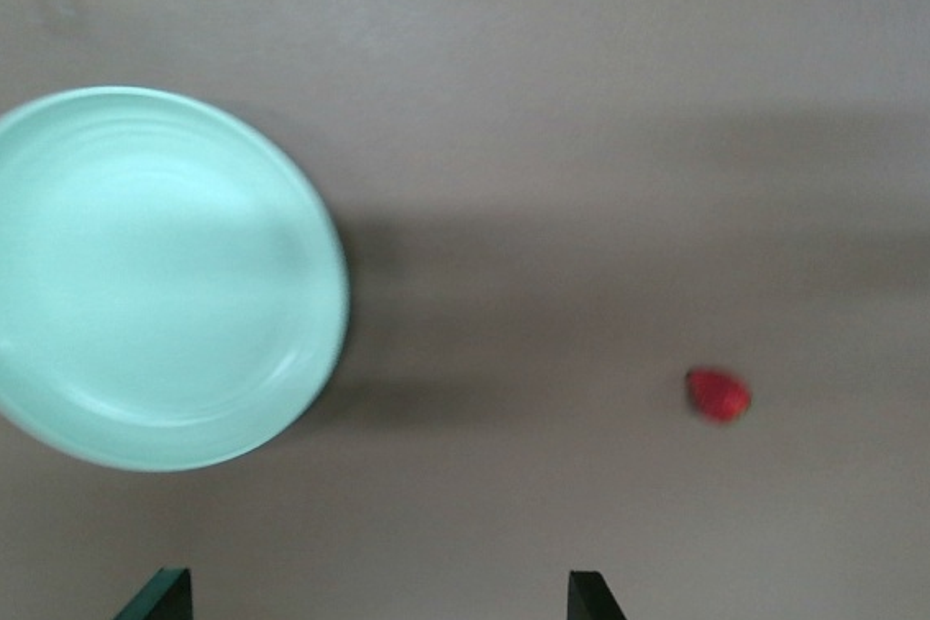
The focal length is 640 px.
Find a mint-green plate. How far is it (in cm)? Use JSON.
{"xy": [138, 271], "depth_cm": 33.4}
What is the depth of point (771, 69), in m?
0.339
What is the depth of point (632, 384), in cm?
39.1
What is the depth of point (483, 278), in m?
0.360
